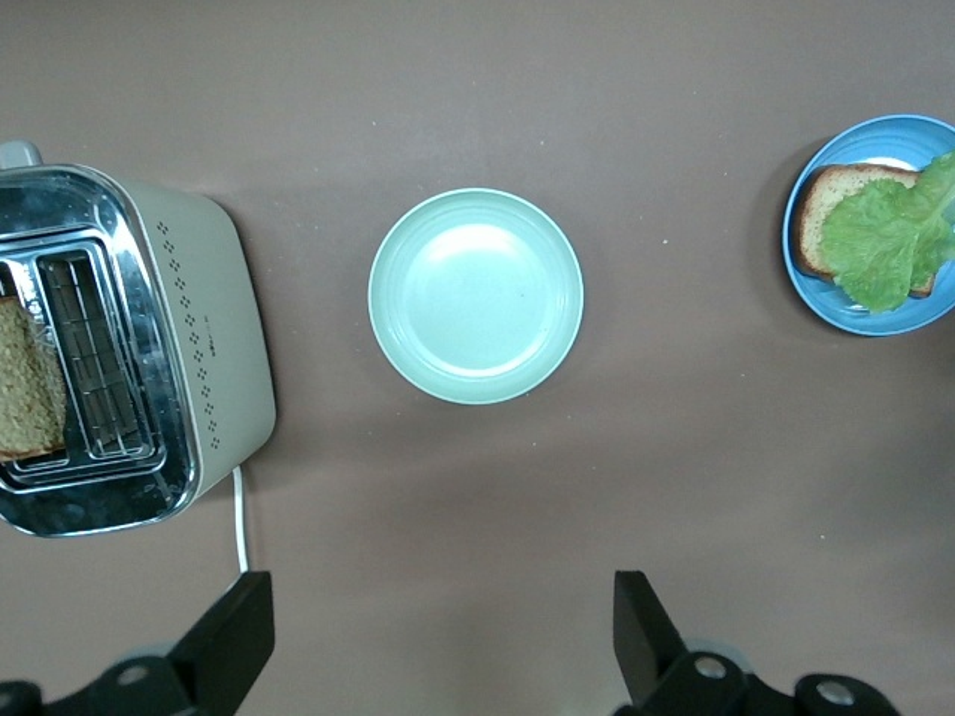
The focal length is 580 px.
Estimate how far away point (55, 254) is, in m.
0.37
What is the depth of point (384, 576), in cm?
60.9
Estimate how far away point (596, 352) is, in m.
0.57
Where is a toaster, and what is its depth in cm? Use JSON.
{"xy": [127, 272], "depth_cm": 37.3}
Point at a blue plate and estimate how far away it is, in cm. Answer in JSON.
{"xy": [897, 140], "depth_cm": 53.3}
